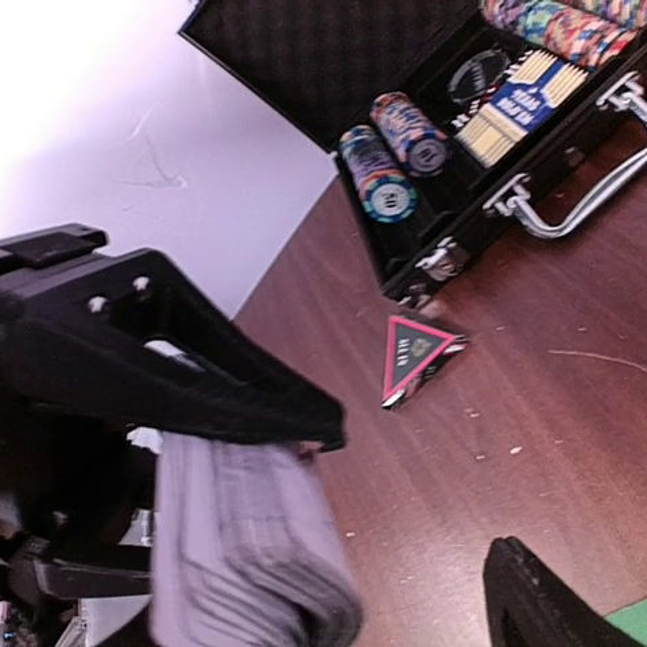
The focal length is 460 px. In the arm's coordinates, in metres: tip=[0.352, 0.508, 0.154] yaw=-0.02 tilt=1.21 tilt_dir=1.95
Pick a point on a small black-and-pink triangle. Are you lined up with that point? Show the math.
Small black-and-pink triangle: at (418, 353)
Spot straight below the gripper: (361, 565)
Gap right in the picture ~ -0.069 m, after correcting for the viewing angle (in raw pixels, the point is right of the landing spot)
Gap up in the picture ~ 0.139 m
Picture right, in the arm's axes = (cos(yaw), sin(yaw)) = (cos(-0.02), sin(-0.02)) = (1.000, -0.020)
Picture up, in the arm's axes = (-sin(yaw), cos(yaw)) = (0.020, 1.000)
Move = gap right * picture right + gap up * picture up = -0.069 * (1.000, -0.020) + 0.139 * (0.020, 1.000) = (-0.066, 0.140) m
Goal = tip + move = (0.352, 0.508) + (-0.066, 0.140) = (0.286, 0.648) m
Length of the move = sqrt((-0.066)**2 + 0.140**2) = 0.155 m
Lined up (within 0.02 m)? 0.155 >= 0.02, so no
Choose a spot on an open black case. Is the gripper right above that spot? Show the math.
Open black case: at (523, 108)
Spot straight below the gripper: (361, 565)
Gap right in the picture ~ 0.060 m
Gap up in the picture ~ 0.255 m
Picture right, in the arm's axes = (cos(yaw), sin(yaw)) = (cos(-0.02), sin(-0.02)) = (1.000, -0.020)
Picture up, in the arm's axes = (-sin(yaw), cos(yaw)) = (0.020, 1.000)
Move = gap right * picture right + gap up * picture up = 0.060 * (1.000, -0.020) + 0.255 * (0.020, 1.000) = (0.065, 0.254) m
Goal = tip + move = (0.352, 0.508) + (0.065, 0.254) = (0.417, 0.762) m
Length of the move = sqrt(0.065**2 + 0.254**2) = 0.262 m
Lined up (within 0.02 m)? 0.262 >= 0.02, so no
